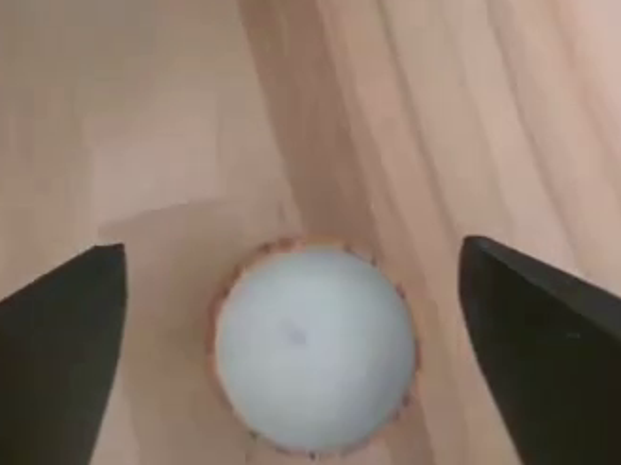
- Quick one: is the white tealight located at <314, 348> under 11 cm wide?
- yes
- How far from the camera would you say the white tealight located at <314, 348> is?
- That's 17 cm.
